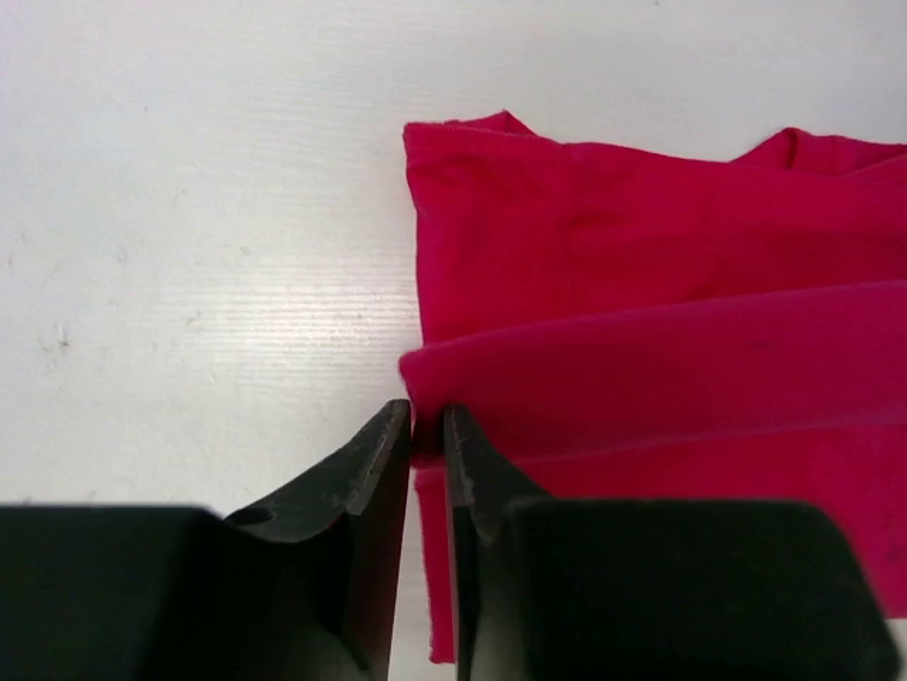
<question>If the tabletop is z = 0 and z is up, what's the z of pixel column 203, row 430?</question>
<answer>Around 0.0 inches.</answer>
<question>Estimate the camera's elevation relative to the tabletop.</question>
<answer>Around 10.1 inches.</answer>
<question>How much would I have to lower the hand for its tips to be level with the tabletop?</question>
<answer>Around 4.2 inches.</answer>
